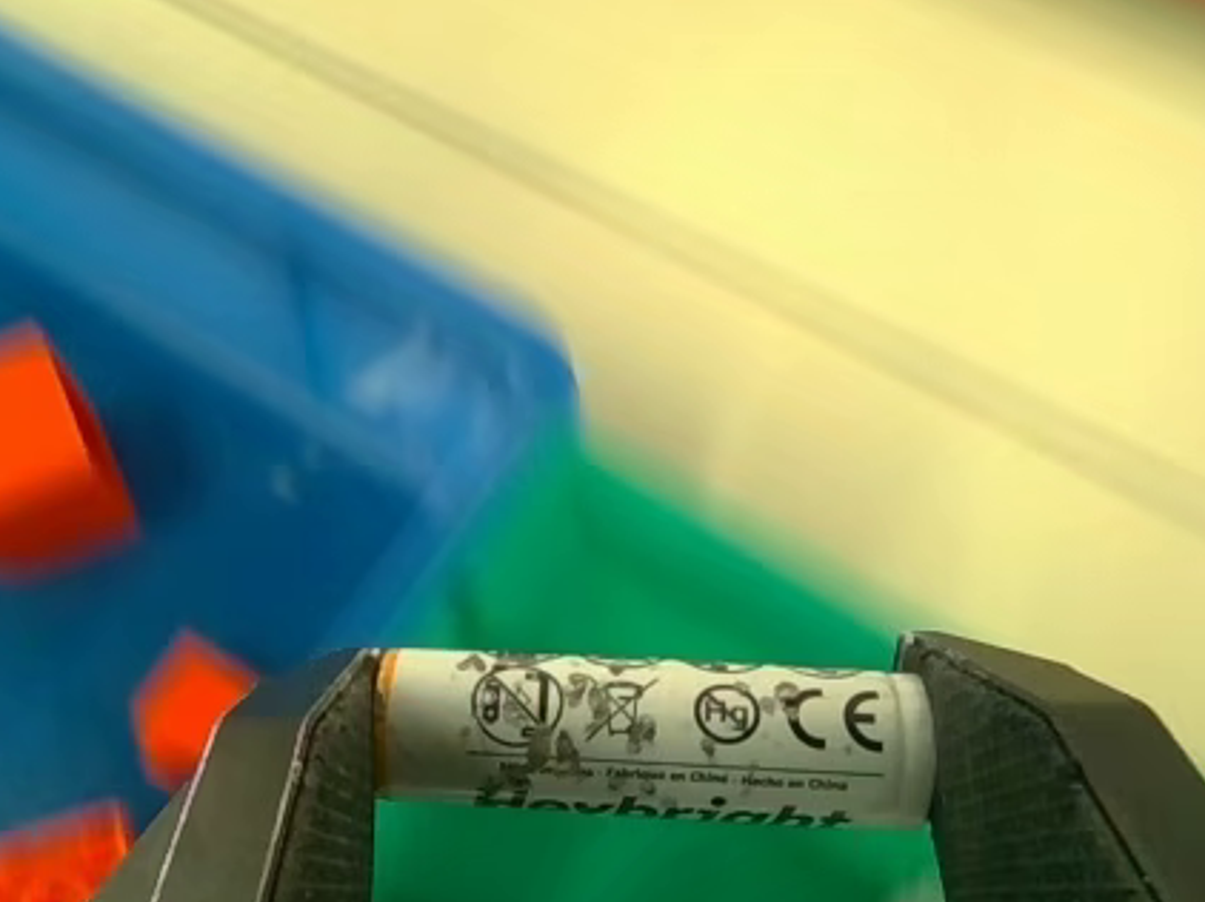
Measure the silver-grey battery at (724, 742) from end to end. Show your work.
True span ~ 4.7 cm
Edges: (378, 724), (931, 753)
Apparent span = sqrt((931 - 378)**2 + (753 - 724)**2) = 554 px
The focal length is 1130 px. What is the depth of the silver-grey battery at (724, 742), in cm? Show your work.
Distance from the camera = focal length * true span / apparent span = 1130 * 4.7 / 554 = 9.6 cm
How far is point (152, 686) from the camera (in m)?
0.22
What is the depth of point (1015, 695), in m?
0.08
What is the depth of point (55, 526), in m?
0.22
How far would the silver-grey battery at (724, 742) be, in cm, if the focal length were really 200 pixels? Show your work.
Distance from the camera = focal length * true span / apparent span = 200 * 4.7 / 554 = 1.7 cm
